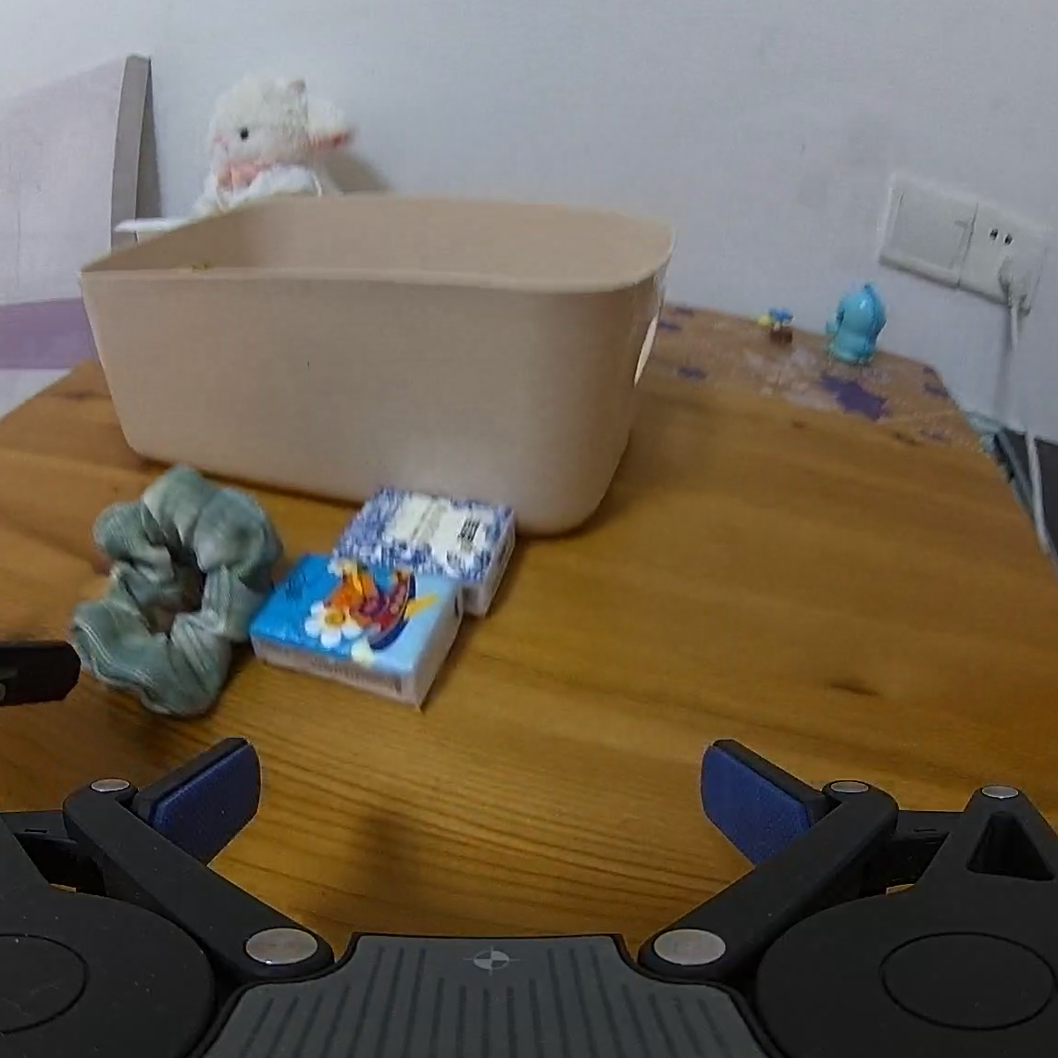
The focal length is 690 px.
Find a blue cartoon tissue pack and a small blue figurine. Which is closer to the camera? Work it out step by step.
Blue cartoon tissue pack: at (373, 628), depth ~ 23.4 cm
Small blue figurine: at (856, 327), depth ~ 50.6 cm
Compare the depths: 23.4 < 50.6
Closer to the camera: blue cartoon tissue pack
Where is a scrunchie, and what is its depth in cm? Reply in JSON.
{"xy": [193, 552], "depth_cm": 23.7}
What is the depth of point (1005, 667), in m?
0.250
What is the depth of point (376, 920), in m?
0.175
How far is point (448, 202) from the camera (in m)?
0.394
